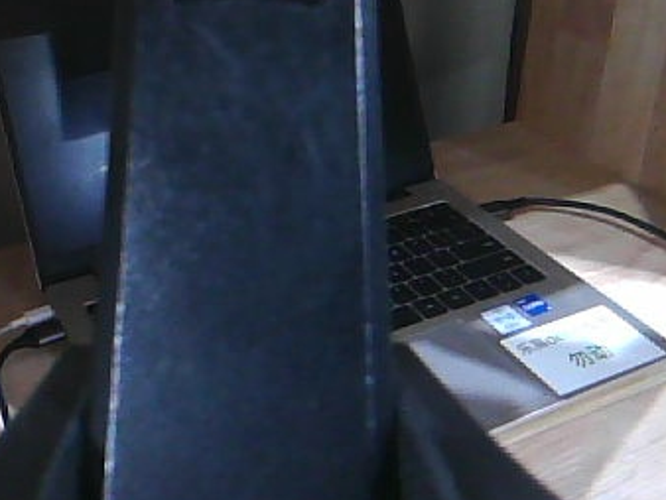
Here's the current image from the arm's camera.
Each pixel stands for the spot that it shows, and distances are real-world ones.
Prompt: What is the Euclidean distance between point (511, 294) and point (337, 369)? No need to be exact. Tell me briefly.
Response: The estimated distance from point (337, 369) to point (511, 294) is 53 cm.

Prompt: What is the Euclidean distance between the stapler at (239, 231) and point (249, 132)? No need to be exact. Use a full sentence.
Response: The estimated distance from point (249, 132) to the stapler at (239, 231) is 1 cm.

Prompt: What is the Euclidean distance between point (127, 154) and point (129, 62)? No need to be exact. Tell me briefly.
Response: The estimated distance from point (129, 62) to point (127, 154) is 1 cm.

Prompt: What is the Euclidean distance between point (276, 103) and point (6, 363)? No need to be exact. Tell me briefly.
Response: The estimated distance from point (6, 363) to point (276, 103) is 49 cm.

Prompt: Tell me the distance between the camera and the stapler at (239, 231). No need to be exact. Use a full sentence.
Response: The z-distance from the camera to the stapler at (239, 231) is 10 cm.

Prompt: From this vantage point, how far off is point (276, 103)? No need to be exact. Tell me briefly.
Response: Looking through the camera, point (276, 103) is about 10 cm away.

